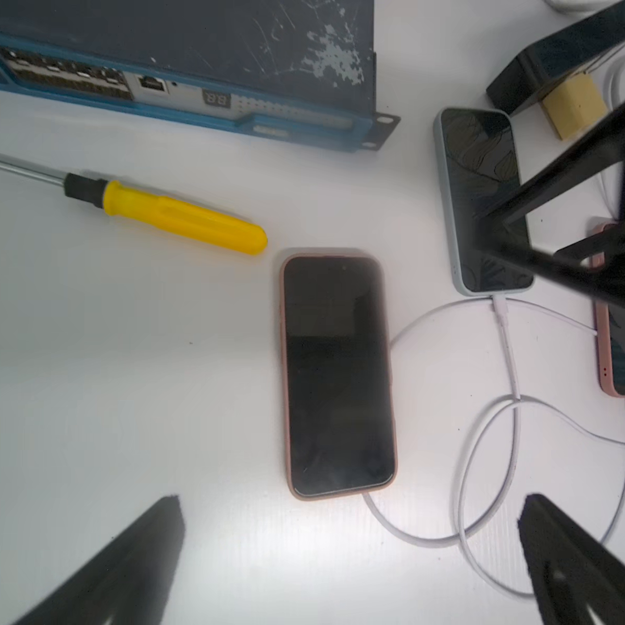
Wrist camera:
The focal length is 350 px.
What vertical offset, in the gripper frame, lies between the yellow-handled screwdriver and the gripper's approach axis?
[A] up: 4.1 centimetres
[B] down: 4.1 centimetres
A
In the approach direction, what's the distance between the fingertips and the pink-cased black smartphone?
[A] 6.6 centimetres
[B] 26.0 centimetres
[C] 13.1 centimetres
[D] 51.8 centimetres
C
In the approach direction, what's the distance between the fingertips and the small display?
[A] 12.3 centimetres
[B] 18.5 centimetres
B
You're looking through the wrist camera. How would you move to aim straight at the network switch?
[A] left: 7.0 centimetres, up: 12.6 centimetres
[B] right: 7.0 centimetres, up: 12.6 centimetres
[C] left: 7.0 centimetres, down: 12.6 centimetres
[D] right: 7.0 centimetres, down: 12.6 centimetres
A
